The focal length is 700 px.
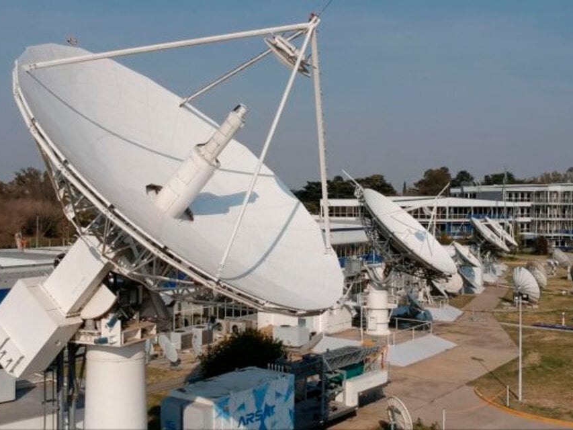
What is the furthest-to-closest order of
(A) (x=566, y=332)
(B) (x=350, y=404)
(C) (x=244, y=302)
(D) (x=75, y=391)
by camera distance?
1. (A) (x=566, y=332)
2. (B) (x=350, y=404)
3. (D) (x=75, y=391)
4. (C) (x=244, y=302)

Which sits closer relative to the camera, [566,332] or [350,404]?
[350,404]

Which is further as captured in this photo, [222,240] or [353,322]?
[353,322]

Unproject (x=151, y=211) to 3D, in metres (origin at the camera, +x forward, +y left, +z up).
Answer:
(16.29, 3.13, 0.09)

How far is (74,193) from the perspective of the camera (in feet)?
50.3

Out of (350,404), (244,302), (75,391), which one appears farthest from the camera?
(350,404)

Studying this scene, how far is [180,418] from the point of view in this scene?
62.4ft

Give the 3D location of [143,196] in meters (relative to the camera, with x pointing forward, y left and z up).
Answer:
(16.98, 3.45, 0.45)

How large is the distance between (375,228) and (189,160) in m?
22.7

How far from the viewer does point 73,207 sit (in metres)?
15.5

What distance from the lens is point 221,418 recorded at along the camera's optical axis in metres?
18.8

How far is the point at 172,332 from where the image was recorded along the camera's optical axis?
3646cm

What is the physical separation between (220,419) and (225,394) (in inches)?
29.9

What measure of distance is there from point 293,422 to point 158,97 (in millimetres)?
10832

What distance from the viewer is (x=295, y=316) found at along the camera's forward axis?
16485 mm

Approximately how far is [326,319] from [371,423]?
16322 millimetres

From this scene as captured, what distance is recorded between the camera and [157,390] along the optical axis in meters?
28.1

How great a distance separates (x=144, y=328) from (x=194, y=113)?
306 inches

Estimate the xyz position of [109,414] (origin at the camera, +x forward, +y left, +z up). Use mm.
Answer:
(16947, 4257, -4799)

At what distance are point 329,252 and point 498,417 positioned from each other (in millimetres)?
9913

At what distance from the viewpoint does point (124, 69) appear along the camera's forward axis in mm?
20462

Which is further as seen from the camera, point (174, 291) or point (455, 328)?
point (455, 328)

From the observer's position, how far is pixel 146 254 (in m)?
15.6
